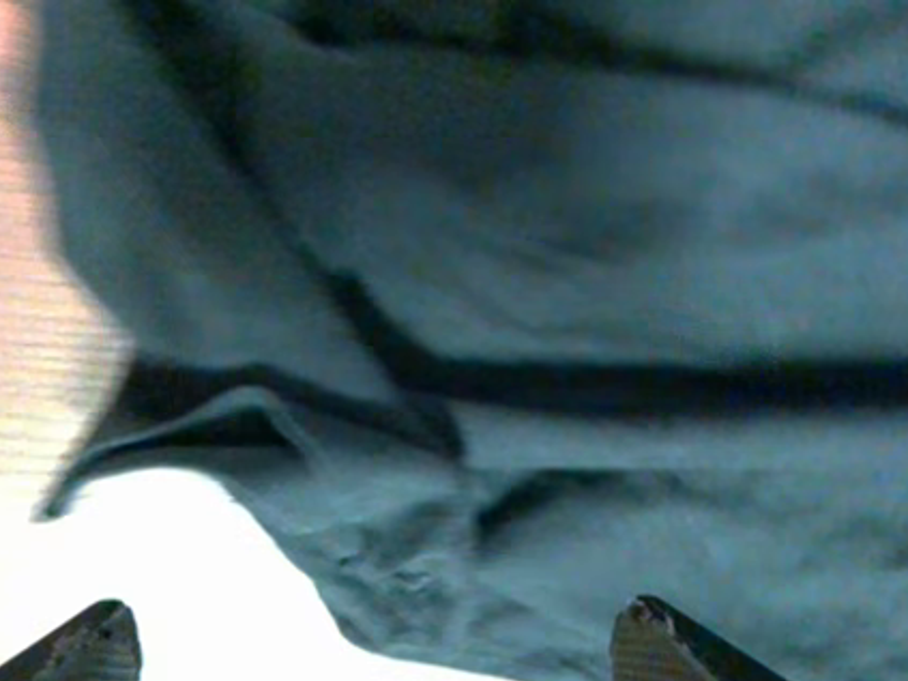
Give me the in-plane correction for aiming the gripper at the fabric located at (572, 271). Answer in meters. Tell me briefly.
About 0.050 metres to the right and 0.021 metres up.
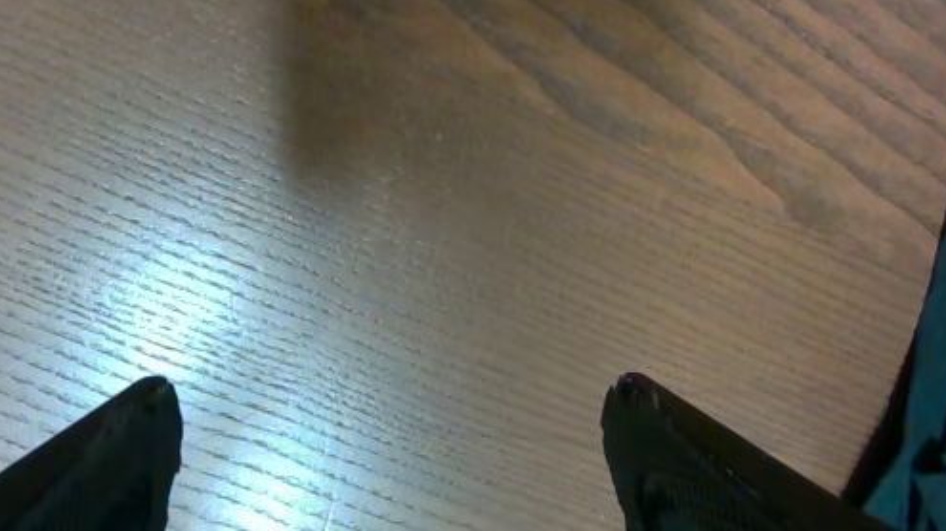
Give me the in-plane correction for aiming the gripper at the garment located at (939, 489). Answer in meters. Tell me briefly.
About 0.203 metres to the right and 0.129 metres down.
